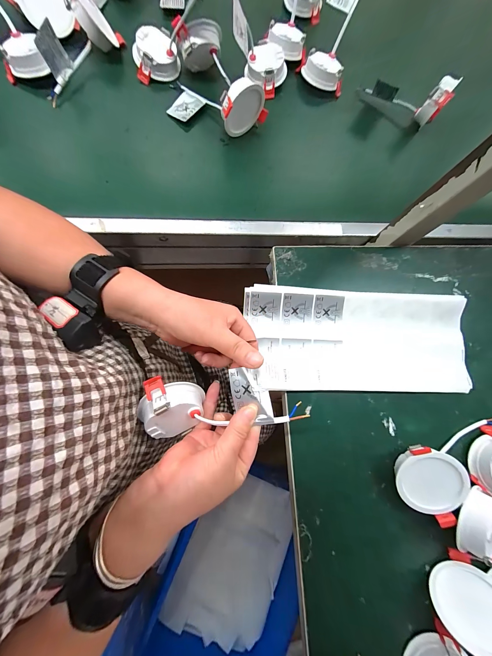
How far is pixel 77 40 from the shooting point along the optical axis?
1.270 ft

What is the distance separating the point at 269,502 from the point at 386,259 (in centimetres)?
92.8

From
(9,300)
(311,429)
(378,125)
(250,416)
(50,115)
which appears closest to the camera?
(9,300)

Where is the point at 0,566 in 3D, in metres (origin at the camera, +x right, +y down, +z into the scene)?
(-0.116, 0.113, 0.114)

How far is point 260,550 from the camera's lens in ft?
2.851

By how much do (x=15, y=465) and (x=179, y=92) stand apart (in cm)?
53.7

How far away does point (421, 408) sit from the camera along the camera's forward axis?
12.45 inches

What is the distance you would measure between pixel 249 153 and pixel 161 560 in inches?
47.98

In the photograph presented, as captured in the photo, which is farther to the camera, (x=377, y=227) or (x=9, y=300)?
(x=377, y=227)

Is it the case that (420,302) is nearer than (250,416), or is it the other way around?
(250,416)

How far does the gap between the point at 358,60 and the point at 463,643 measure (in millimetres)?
835

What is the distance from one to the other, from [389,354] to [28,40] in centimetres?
68.2

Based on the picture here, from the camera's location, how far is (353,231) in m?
0.385

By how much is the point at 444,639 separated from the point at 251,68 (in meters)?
0.812

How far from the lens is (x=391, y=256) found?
354mm

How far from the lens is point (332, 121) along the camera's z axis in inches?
16.90

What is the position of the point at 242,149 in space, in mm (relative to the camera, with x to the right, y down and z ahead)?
(-6, -292, 394)

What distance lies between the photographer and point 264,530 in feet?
2.907

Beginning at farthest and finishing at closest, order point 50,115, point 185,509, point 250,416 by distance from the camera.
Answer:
point 50,115 > point 250,416 > point 185,509

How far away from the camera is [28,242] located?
0.227 meters

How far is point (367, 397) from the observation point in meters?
0.312

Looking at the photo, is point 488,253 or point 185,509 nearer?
point 185,509

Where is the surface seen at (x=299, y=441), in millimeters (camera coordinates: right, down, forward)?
(66, 140, 297)
